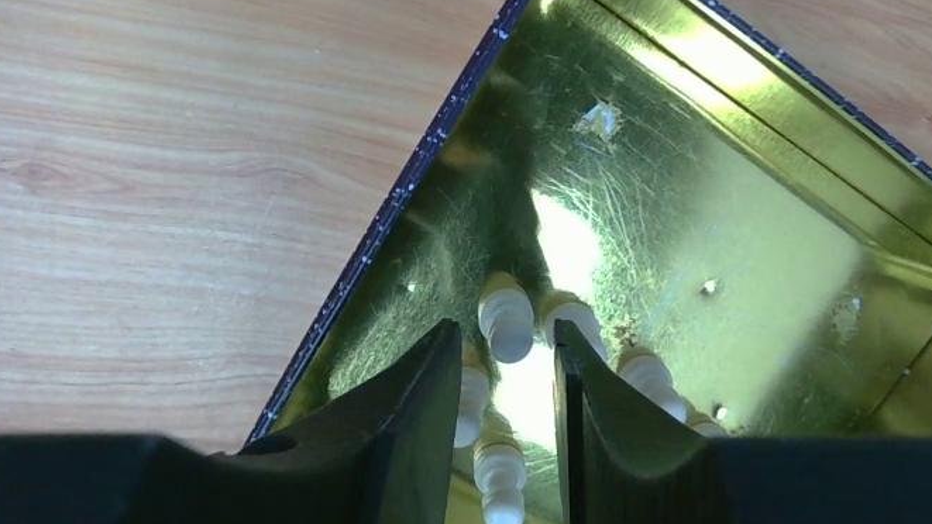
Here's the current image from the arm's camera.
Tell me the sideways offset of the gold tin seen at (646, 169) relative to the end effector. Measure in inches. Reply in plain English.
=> 1.6 in to the right to line up with the gold tin.
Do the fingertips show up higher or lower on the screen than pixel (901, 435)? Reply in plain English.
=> In the picture, the fingertips appear higher than pixel (901, 435).
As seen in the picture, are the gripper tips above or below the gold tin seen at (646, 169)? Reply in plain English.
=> In the picture, the gripper tips are below the gold tin seen at (646, 169).
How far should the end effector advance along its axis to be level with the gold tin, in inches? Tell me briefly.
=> 2.0 in or so.
